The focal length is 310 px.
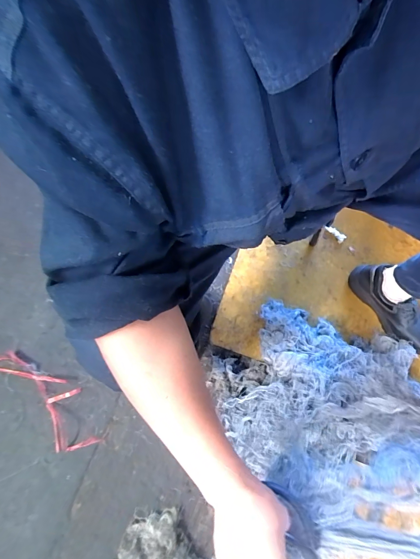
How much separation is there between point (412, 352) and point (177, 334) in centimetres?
69.5

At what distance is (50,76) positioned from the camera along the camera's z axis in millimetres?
160

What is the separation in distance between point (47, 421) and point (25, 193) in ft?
2.063

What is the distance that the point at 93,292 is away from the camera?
9.44 inches

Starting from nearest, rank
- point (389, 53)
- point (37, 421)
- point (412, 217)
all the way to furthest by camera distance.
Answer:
point (389, 53) < point (412, 217) < point (37, 421)

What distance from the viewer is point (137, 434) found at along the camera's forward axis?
2.521 feet

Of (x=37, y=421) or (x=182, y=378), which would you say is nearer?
(x=182, y=378)

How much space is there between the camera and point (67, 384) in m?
0.778

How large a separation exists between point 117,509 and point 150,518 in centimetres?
8.2

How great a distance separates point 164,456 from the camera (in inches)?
30.01

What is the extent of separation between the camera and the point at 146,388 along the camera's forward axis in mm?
278

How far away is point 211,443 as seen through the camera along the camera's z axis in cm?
28.8

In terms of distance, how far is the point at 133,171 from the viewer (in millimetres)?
202

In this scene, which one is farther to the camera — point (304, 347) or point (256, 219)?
point (304, 347)

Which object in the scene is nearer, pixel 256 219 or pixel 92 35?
pixel 92 35

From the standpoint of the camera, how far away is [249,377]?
2.448 ft

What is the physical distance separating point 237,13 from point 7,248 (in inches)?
36.18

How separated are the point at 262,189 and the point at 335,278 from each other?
672 millimetres

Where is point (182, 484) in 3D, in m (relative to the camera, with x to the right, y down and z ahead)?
(-0.064, 0.496, 0.751)

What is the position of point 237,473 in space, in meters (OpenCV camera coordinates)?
(0.027, 0.184, 0.292)

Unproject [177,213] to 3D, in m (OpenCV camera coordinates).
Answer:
(-0.026, -0.054, 0.254)

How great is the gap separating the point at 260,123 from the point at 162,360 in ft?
0.668

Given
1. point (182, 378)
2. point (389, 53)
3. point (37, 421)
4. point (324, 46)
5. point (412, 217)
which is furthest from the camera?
point (37, 421)
